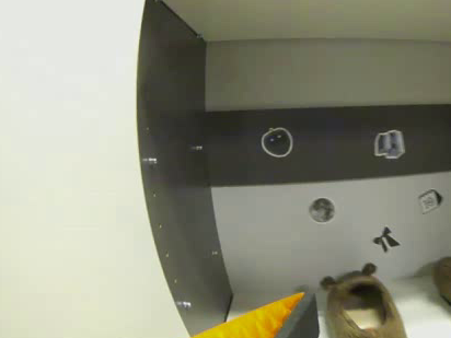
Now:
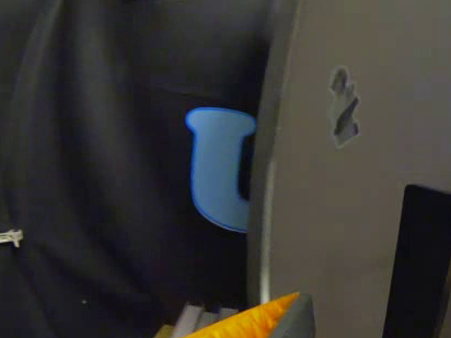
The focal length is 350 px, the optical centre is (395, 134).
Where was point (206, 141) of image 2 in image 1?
hidden
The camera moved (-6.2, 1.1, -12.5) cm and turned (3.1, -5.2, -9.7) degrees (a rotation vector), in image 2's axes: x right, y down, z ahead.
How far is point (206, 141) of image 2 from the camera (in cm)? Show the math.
Match in image 1: hidden, so can't triangulate
Depth ≈ 73.4 cm
